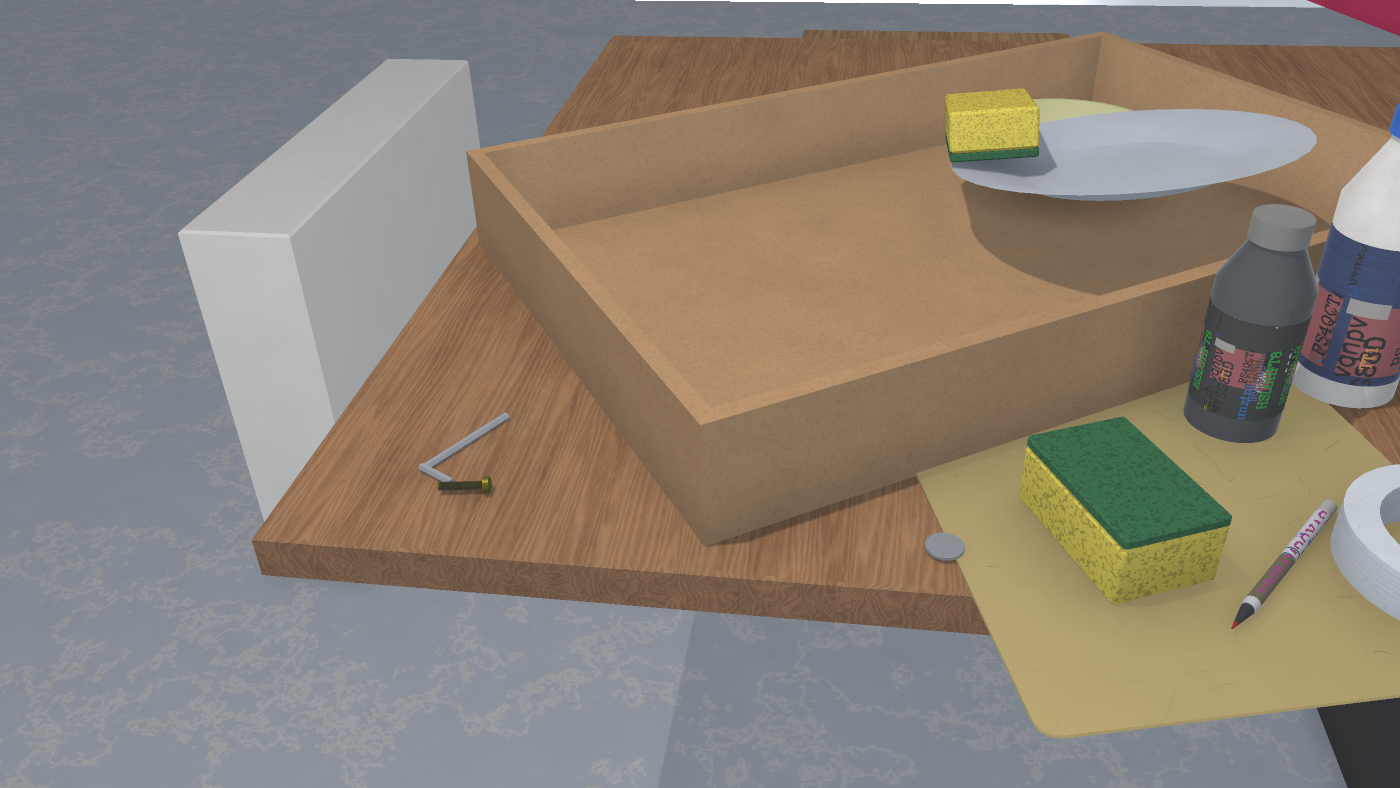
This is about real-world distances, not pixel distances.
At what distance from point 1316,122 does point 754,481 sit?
22.95 inches

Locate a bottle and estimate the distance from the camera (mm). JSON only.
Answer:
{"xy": [1254, 329], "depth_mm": 607}

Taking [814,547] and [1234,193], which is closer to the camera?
[814,547]

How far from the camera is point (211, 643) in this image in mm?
1840

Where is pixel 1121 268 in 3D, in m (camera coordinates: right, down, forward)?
(0.300, -0.089, 0.821)

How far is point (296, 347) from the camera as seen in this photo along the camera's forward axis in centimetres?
170.1

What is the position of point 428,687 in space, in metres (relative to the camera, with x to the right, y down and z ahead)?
(-0.411, 0.445, 1.750)

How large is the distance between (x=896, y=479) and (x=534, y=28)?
14.678 ft

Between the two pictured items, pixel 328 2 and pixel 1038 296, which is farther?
pixel 328 2

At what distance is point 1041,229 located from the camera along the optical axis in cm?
87.8

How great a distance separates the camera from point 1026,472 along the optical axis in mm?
594

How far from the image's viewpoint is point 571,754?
1637 millimetres

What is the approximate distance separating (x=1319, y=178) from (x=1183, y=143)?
0.397 ft

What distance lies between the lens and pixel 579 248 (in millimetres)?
872

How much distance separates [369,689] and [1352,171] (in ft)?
4.803

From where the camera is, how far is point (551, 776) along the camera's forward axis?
63.24 inches

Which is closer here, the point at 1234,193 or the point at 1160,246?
the point at 1160,246

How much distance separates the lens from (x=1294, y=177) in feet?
2.958

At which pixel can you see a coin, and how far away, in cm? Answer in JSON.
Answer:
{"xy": [944, 546], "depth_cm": 57.5}
